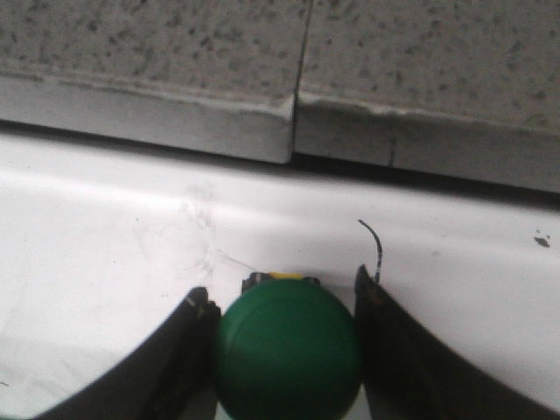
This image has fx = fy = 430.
**Question:** How far does the camera sit from the surface at (x=410, y=31) in cm?
**Answer:** 10.9

**Question:** the depth at the surface at (x=556, y=46) in cm?
**Answer:** 10.8

**Question:** Check the photo: how much farther is the surface at (x=460, y=228) than the surface at (x=269, y=31) in cm?
**Answer:** 8.4

**Question:** Is the separation between the surface at (x=59, y=76) and the camera under 19 cm? Yes or no?
**Answer:** yes

